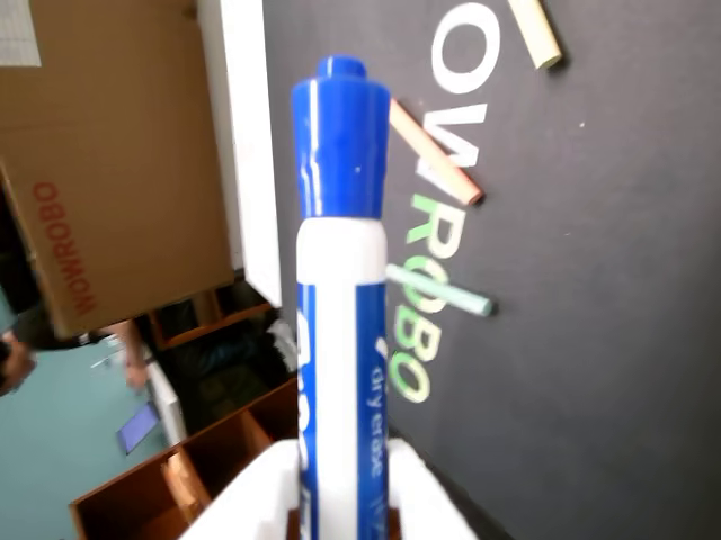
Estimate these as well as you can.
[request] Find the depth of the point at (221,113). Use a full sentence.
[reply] Measured from the camera, the point at (221,113) is 0.49 meters away.
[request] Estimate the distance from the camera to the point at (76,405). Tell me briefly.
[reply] The scene depth at the point at (76,405) is 1.79 meters.
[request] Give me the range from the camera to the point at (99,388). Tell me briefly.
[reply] The scene depth at the point at (99,388) is 1.84 meters.
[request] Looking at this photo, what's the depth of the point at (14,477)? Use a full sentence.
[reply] From the viewpoint of this photo, the point at (14,477) is 1.67 meters away.
